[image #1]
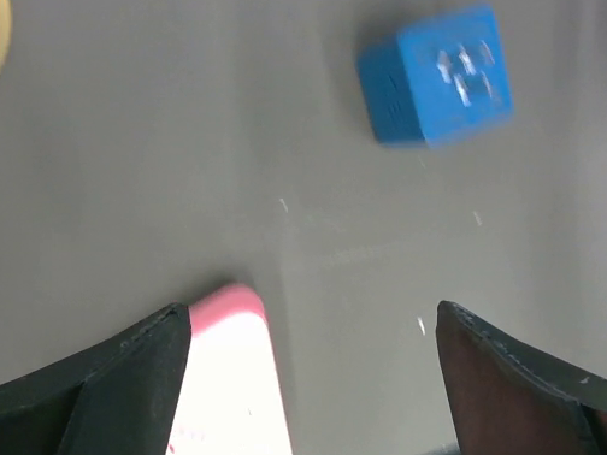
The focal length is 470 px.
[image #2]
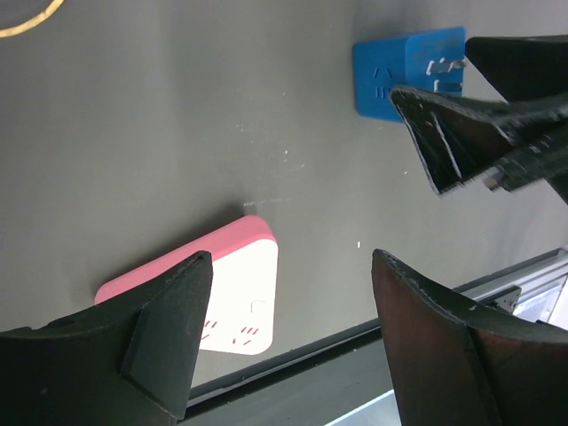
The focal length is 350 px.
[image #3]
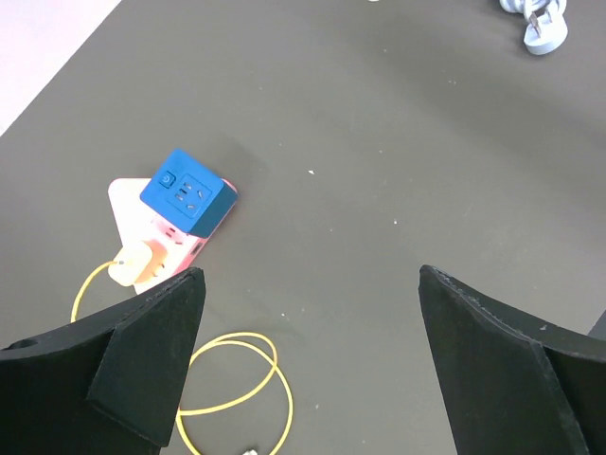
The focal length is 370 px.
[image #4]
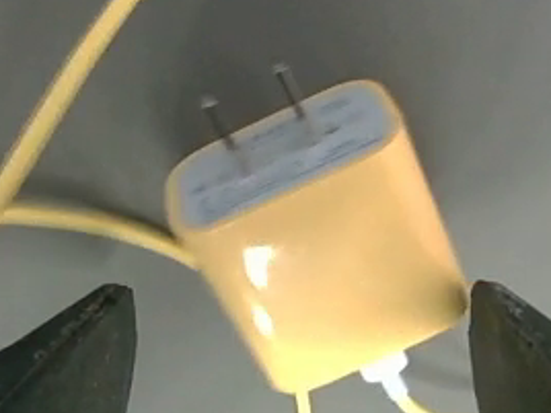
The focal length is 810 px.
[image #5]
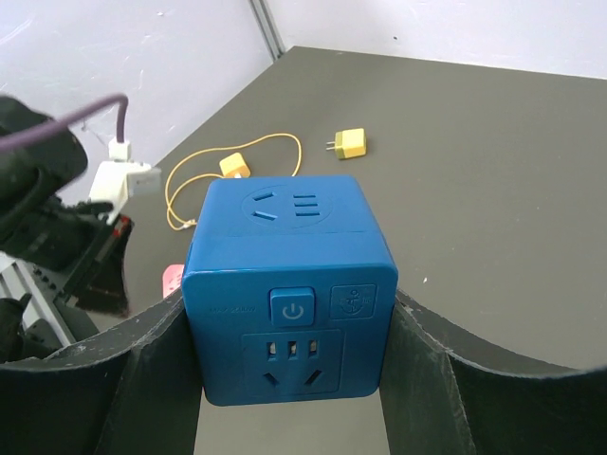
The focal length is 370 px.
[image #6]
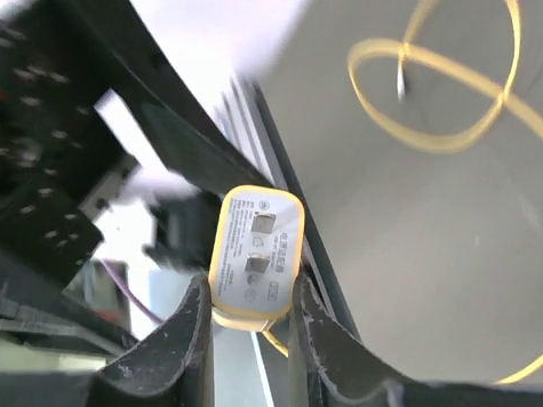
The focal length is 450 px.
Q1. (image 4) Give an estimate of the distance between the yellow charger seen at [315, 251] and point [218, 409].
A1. Just about 2.7 inches.

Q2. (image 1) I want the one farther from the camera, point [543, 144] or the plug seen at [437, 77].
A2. I'd go with point [543, 144].

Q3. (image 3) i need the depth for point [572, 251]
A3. It's about 13.4 inches away.

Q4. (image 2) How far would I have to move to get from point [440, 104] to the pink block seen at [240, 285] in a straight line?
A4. That's roughly 7.1 inches.

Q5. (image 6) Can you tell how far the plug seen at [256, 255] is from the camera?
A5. 5.5 inches.

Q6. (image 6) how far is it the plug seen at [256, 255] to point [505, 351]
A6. That's roughly 9.3 inches.

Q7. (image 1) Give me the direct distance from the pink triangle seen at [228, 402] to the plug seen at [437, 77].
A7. It's about 8.4 inches.

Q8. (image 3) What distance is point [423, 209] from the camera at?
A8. 14.8 inches from the camera.

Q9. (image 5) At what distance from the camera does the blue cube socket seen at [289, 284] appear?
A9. That's 3.9 inches.

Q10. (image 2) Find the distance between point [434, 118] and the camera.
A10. Point [434, 118] sits about 8.7 inches away.

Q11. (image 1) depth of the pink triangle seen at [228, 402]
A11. That's 10.6 inches.

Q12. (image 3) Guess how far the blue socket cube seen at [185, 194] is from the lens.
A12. The blue socket cube seen at [185, 194] sits about 13.2 inches away.

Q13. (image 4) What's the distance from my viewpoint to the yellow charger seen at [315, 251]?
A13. I'd estimate 5.3 inches.

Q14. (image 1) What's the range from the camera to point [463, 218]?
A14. It's roughly 13.4 inches from the lens.

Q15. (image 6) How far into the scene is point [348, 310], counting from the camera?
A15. Around 17.0 inches.

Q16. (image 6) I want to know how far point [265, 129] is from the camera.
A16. About 25.4 inches.

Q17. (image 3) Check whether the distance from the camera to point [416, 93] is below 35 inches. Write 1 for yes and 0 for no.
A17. 1

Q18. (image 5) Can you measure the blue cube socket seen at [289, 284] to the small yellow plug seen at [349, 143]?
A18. ~19.4 inches

